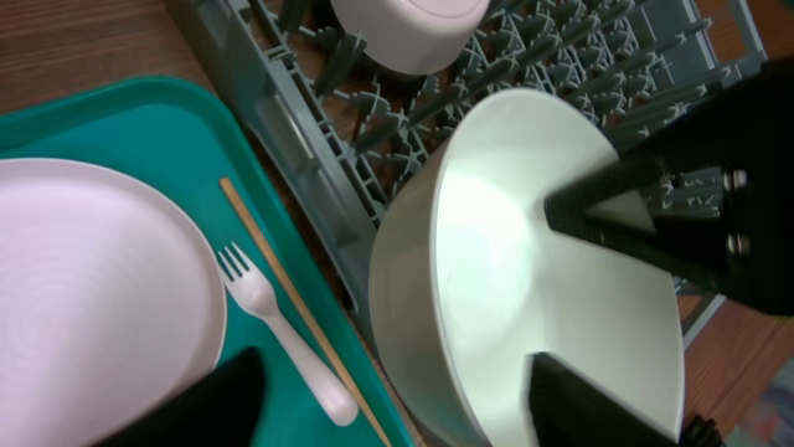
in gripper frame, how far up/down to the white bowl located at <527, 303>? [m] 0.037 down
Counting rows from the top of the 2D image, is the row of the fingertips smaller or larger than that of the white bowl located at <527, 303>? larger
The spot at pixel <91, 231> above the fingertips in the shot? yep
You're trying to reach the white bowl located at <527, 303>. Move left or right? right
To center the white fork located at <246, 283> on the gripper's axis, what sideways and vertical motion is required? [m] 0.104 to the left, then 0.086 down
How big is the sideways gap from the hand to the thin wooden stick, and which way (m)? 0.117 to the left
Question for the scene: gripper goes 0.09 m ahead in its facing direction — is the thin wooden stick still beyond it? yep
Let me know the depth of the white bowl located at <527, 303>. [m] 0.178
